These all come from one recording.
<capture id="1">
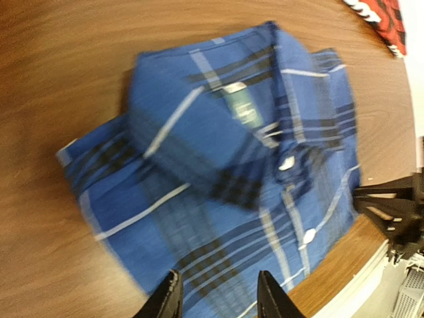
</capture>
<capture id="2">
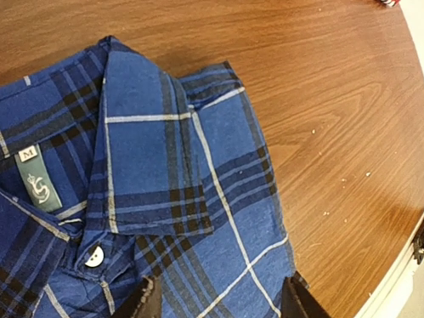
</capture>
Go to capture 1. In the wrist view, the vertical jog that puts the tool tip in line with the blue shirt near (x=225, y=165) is 2.8 cm up.
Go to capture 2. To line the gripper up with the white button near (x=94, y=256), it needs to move 6.8 cm to the left.
